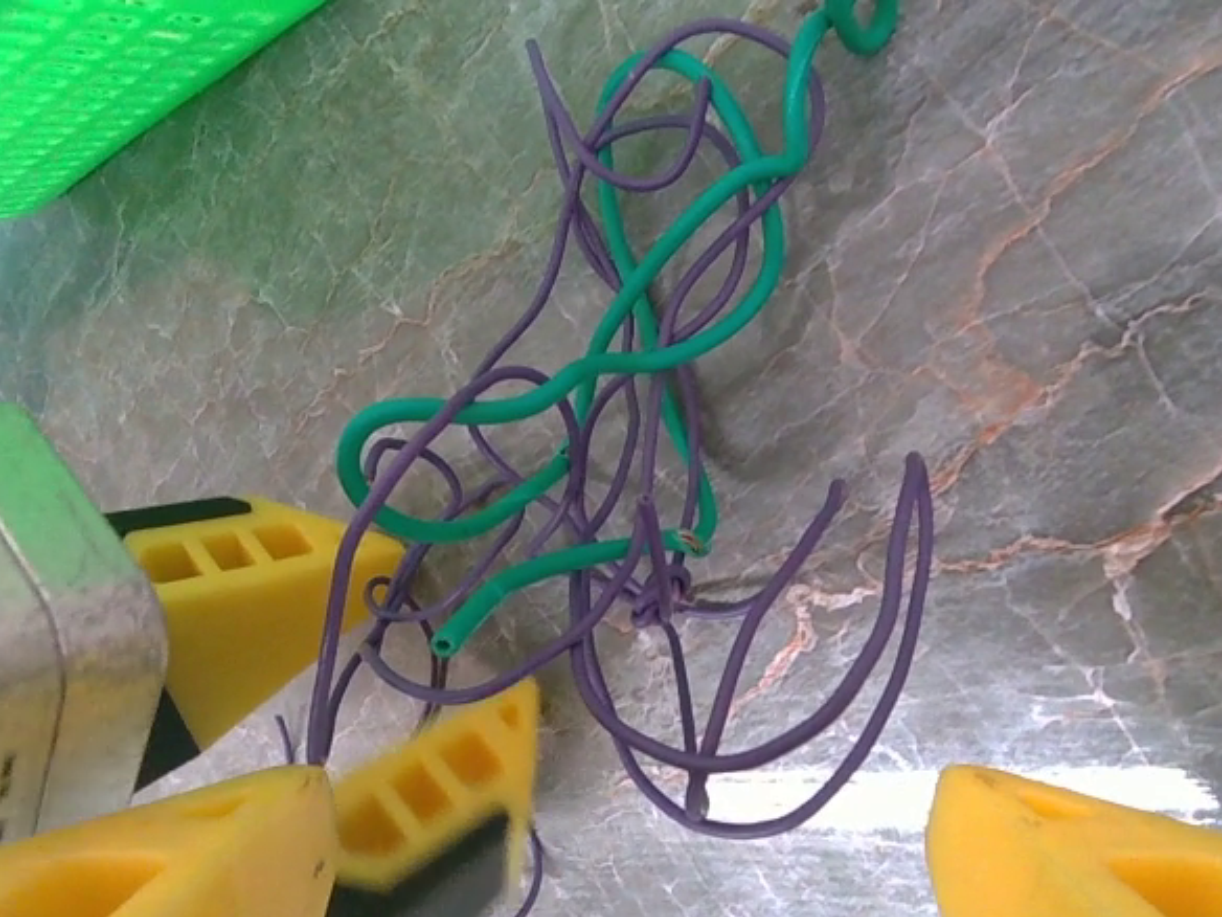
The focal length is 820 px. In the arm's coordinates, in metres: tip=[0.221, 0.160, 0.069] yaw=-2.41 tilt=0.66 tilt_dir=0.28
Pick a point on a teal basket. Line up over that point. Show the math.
Teal basket: pixel (59, 82)
Where the gripper would land: (821, 651)
Error right in the image ≈ -0.144 m
Error up in the image ≈ 0.104 m
Image right, in the arm's axes = (cos(yaw), sin(yaw)) = (cos(-2.41), sin(-2.41)) = (-0.744, -0.668)
Image up, in the arm's axes = (-sin(yaw), cos(yaw)) = (0.668, -0.744)
Move = error right * image right + error up * image up = -0.144 * (-0.744, -0.668) + 0.104 * (0.668, -0.744) = (0.177, 0.019) m
Goal = tip + move = (0.221, 0.160) + (0.177, 0.019) = (0.398, 0.179) m
Distance to move = sqrt(0.177^2 + 0.019^2) = 0.178 m
Already lined up (within 0.02 m)? 0.178 >= 0.02, so no
